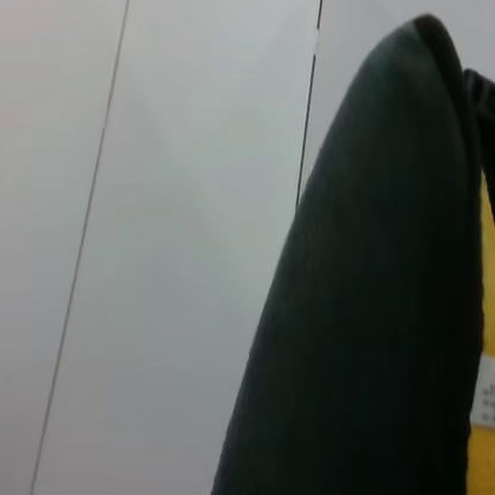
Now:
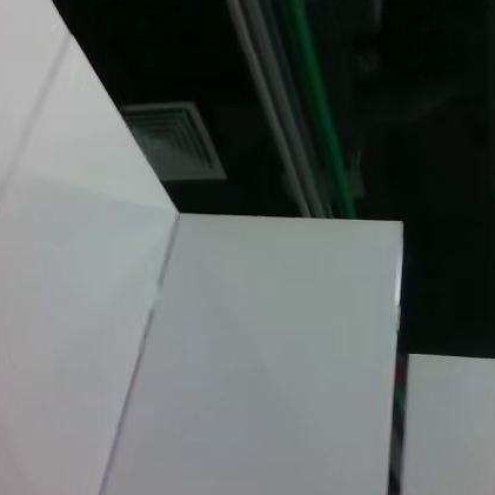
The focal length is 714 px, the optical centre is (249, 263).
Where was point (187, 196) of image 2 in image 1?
out of view
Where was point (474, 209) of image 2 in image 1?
out of view
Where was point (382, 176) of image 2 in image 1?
out of view
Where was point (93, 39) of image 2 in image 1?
out of view
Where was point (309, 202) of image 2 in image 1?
out of view
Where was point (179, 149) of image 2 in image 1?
out of view
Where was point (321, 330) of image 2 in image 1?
out of view
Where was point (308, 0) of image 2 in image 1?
out of view
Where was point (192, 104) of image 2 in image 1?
out of view
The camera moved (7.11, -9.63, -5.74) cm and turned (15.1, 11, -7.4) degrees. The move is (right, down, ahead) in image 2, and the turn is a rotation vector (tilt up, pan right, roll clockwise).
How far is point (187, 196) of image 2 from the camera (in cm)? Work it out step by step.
In image 1: out of view, so can't triangulate
Depth ≈ 472.7 cm
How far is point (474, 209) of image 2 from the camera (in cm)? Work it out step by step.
In image 1: out of view, so can't triangulate
Depth ≈ 468.4 cm
